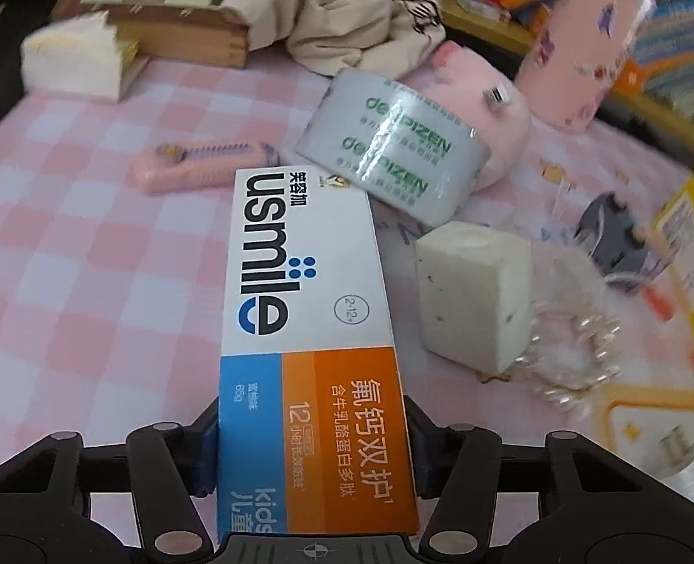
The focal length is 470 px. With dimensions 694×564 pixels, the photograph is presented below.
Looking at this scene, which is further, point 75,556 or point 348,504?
point 348,504

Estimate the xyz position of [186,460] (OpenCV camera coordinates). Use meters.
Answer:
(-0.035, 0.039, 0.093)

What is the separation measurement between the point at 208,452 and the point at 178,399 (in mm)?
60

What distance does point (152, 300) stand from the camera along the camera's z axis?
0.567 feet

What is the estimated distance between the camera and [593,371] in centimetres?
22.2

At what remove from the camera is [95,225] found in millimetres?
184

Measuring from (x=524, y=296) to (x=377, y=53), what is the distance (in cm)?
23.7

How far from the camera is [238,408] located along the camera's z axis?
115 mm

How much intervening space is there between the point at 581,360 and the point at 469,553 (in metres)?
0.197

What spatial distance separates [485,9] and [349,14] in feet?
0.706

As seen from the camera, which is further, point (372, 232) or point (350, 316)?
point (372, 232)

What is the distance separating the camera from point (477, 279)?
6.73 inches

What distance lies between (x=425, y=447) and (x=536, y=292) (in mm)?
167

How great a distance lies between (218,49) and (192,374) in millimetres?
223

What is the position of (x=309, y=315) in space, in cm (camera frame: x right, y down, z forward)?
(-1.0, 0.9, 12.8)

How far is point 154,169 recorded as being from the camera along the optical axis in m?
0.194

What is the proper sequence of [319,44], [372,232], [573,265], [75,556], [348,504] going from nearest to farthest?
1. [75,556]
2. [348,504]
3. [372,232]
4. [573,265]
5. [319,44]

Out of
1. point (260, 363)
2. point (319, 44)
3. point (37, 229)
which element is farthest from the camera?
point (319, 44)

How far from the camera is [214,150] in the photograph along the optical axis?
0.213 meters

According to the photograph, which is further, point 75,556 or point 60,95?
point 60,95

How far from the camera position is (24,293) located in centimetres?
15.6

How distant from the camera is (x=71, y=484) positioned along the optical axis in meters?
0.068

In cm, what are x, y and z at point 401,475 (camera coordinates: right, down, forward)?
(1.3, 4.5, 10.4)
